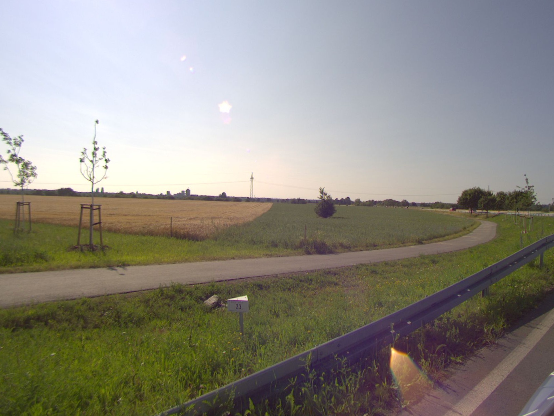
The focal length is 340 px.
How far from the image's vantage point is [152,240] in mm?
17670

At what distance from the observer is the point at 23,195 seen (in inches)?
812

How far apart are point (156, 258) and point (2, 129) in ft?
50.8

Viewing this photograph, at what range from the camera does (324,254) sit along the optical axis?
1565 cm

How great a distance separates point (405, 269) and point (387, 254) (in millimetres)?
4391

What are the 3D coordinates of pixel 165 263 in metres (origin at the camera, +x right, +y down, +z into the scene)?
(-3.49, 1.69, 10.93)

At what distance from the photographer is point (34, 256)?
10.4 metres

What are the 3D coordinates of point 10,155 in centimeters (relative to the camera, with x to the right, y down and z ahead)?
(-1497, -282, 1972)

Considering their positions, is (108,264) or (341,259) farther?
(341,259)

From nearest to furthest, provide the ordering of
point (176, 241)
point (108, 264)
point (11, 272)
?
point (11, 272) < point (108, 264) < point (176, 241)

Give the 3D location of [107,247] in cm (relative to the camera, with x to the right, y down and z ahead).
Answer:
(-682, 153, 1408)

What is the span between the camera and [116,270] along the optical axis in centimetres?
959

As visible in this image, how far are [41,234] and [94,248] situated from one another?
724 cm

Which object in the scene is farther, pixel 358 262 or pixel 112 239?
pixel 112 239

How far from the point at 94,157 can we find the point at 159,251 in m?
4.49

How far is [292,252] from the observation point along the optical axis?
15315mm

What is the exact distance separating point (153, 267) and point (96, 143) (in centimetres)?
733

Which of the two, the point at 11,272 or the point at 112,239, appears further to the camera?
the point at 112,239

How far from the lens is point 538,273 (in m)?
7.30

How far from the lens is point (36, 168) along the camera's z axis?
21.2 metres

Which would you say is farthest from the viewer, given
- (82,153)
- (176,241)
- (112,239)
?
(176,241)

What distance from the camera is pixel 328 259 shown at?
14.0 m

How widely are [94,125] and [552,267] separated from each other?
1625 centimetres
